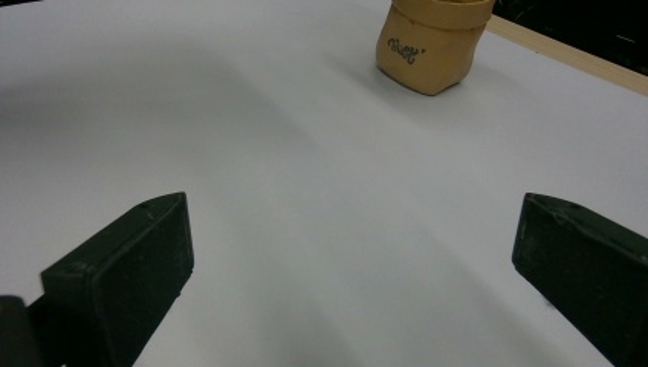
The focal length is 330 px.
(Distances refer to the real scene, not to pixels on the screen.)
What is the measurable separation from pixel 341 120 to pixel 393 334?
6.40 inches

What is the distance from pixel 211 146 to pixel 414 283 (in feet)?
0.540

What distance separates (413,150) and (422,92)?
0.247ft

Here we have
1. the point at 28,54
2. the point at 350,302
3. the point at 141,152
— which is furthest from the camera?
the point at 28,54

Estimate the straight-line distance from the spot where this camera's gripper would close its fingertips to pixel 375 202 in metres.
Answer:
0.098

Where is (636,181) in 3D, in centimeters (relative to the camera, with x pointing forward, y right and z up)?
(22.3, 21.1, 0.1)

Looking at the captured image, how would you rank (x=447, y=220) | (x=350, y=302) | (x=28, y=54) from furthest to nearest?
1. (x=28, y=54)
2. (x=447, y=220)
3. (x=350, y=302)

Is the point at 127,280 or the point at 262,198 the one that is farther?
the point at 262,198

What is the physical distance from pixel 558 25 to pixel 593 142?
175.1 cm

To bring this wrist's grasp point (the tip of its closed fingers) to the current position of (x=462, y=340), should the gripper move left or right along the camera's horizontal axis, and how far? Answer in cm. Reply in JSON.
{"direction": "right", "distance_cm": 5.5}

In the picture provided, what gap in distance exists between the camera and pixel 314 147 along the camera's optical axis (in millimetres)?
240

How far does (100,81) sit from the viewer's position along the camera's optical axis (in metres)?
0.294

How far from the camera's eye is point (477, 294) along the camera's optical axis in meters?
0.167

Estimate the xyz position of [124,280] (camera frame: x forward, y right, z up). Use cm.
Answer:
(6.2, -3.7, -1.8)

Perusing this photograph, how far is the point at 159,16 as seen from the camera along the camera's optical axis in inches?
15.36

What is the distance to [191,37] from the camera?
35.5 cm

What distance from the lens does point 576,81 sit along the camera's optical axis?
309 mm

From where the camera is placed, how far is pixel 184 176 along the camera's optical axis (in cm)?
21.9

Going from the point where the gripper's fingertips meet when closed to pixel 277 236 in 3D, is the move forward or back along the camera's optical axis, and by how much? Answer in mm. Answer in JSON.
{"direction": "forward", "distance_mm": 77}

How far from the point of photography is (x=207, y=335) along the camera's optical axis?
0.152 meters

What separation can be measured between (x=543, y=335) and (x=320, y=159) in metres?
0.157

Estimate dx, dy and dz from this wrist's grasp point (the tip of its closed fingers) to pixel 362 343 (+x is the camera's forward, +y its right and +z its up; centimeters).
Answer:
(3.9, 0.9, -6.7)

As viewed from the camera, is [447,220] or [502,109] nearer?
[447,220]

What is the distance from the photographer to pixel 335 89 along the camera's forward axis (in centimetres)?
29.3

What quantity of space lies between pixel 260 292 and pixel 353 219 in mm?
67

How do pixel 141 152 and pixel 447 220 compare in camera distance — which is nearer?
pixel 447 220

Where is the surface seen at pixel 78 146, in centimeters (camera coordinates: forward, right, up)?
(23.7, -17.6, 2.6)
